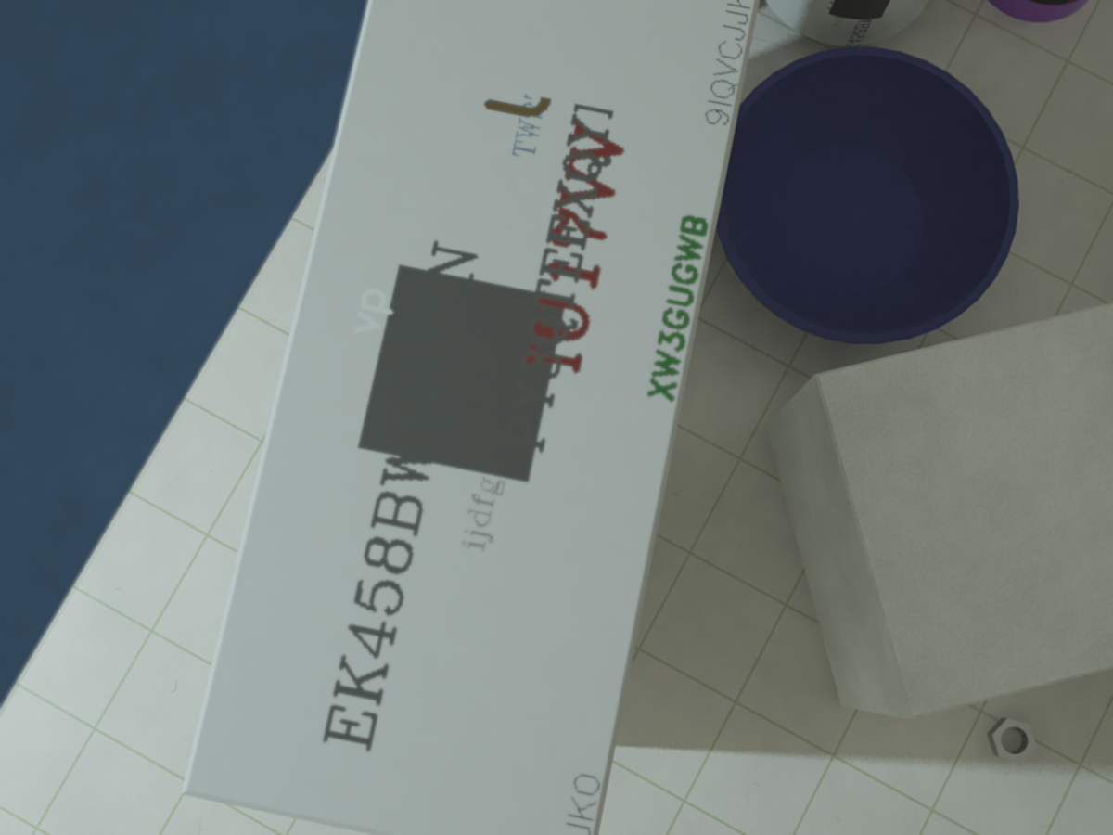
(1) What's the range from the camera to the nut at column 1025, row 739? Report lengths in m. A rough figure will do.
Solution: 0.49 m.
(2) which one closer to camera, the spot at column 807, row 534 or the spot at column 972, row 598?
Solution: The spot at column 972, row 598.
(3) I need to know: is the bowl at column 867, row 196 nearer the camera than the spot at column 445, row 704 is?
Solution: No.
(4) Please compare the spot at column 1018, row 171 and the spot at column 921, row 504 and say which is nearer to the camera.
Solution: The spot at column 921, row 504.
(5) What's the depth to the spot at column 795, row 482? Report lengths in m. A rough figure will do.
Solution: 0.48 m.
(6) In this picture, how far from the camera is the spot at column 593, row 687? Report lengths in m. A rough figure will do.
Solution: 0.21 m.
